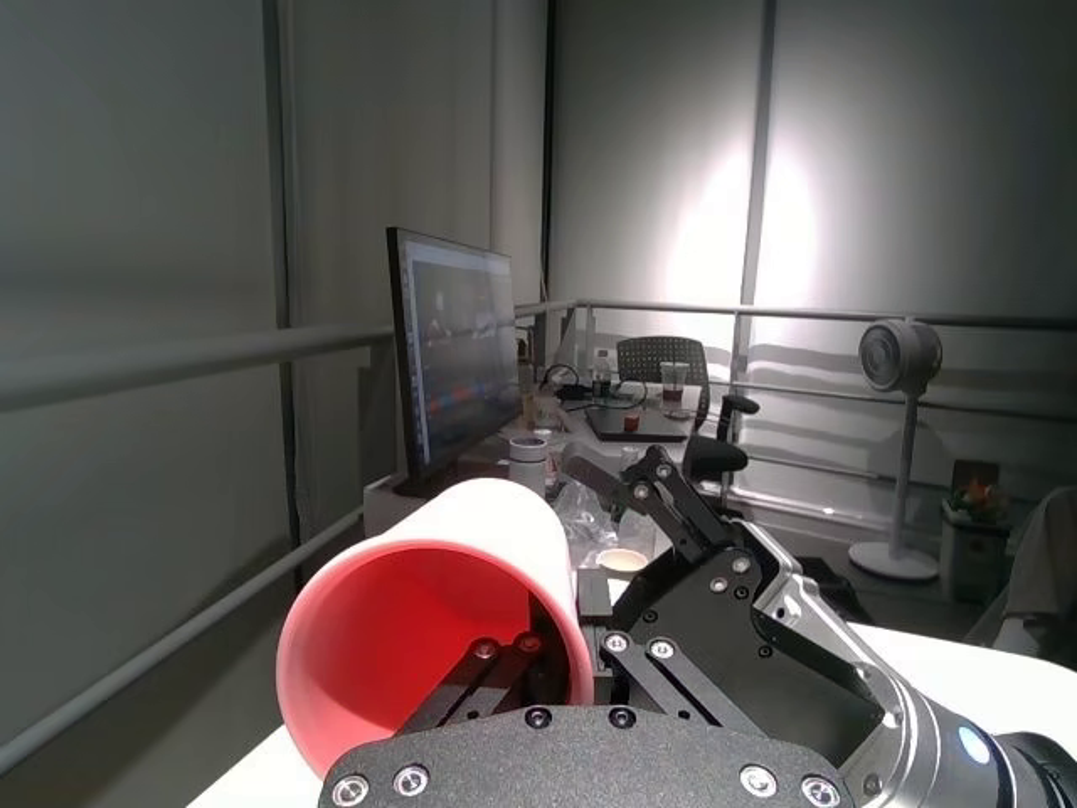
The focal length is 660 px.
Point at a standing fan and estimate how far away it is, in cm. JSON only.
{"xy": [896, 361], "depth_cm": 227.4}
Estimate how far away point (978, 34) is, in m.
2.367
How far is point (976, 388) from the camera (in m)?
2.554
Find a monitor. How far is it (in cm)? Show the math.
Pixel: (458, 352)
Edge pixels: (447, 240), (464, 453)
Apparent span = sqrt((464 - 447)^2 + (453 - 240)^2) = 214 px
True span ≈ 36.4 cm
Distance = focal length * true span / apparent span = 660 * 36.4 / 214 = 112.3 cm
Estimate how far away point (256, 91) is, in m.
1.104
